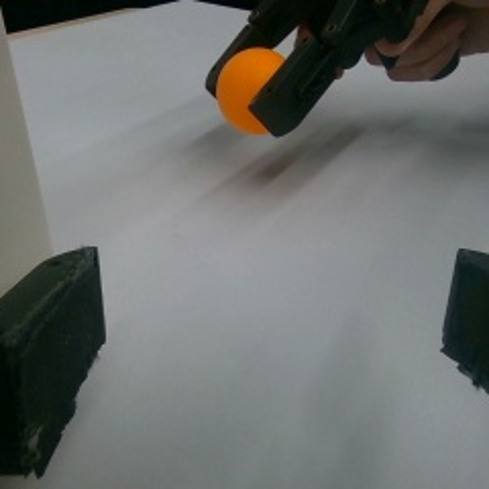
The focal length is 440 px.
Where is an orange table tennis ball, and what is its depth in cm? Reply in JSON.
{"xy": [249, 68], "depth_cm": 20.5}
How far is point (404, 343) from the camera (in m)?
0.163
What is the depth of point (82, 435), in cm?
13.0
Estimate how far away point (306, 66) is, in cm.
19.2
